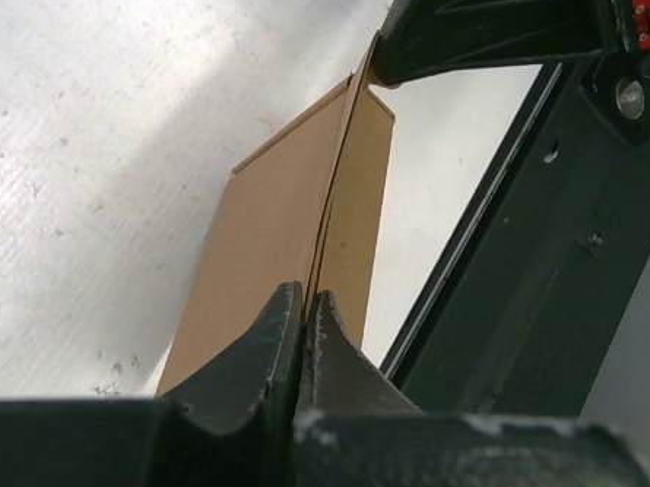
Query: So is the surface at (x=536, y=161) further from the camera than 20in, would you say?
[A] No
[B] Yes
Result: [A] No
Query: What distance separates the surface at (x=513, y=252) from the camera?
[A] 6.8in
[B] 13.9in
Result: [B] 13.9in
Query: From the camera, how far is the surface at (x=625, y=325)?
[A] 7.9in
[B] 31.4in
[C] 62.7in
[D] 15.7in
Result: [D] 15.7in
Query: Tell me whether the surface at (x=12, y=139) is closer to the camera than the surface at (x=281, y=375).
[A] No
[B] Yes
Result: [A] No
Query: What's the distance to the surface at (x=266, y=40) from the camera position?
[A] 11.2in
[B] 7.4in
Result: [A] 11.2in
